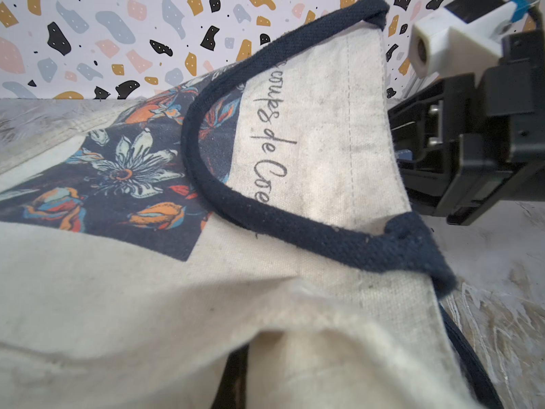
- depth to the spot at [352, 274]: 8 cm
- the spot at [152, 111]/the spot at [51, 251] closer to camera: the spot at [51, 251]
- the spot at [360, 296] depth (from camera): 8 cm
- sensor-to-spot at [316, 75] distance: 17 cm
